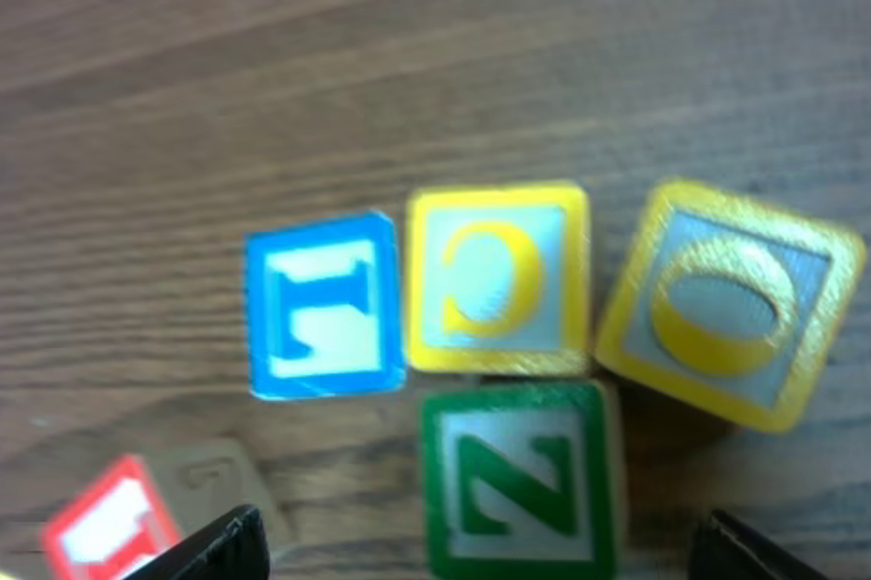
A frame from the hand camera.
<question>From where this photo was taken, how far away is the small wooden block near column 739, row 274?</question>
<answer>8.4 cm.</answer>
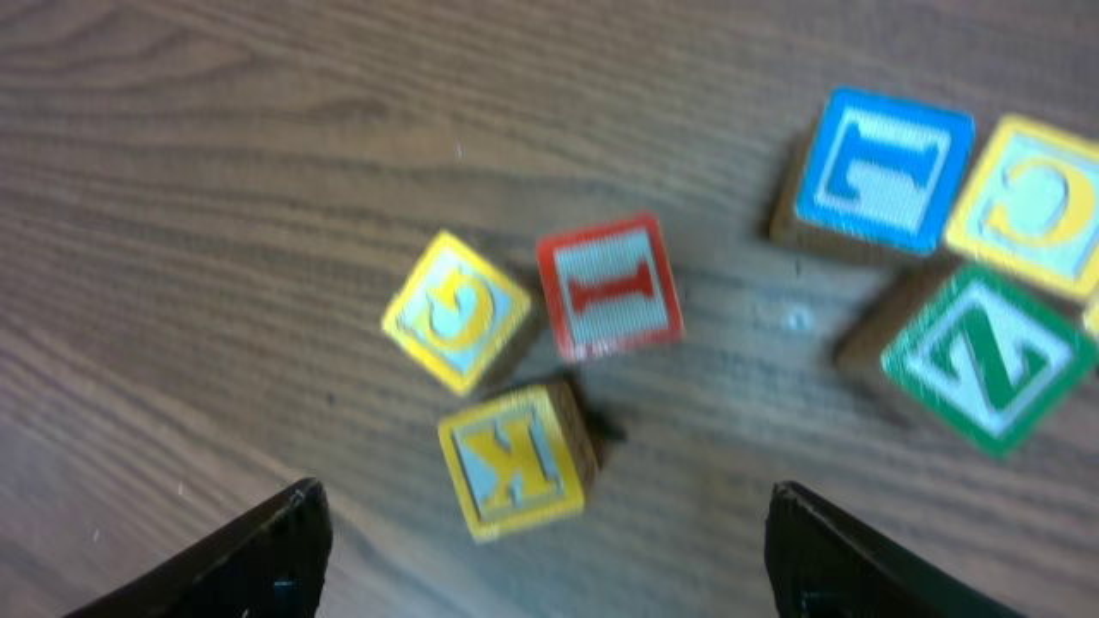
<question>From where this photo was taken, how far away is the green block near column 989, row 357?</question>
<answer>11.3 cm.</answer>
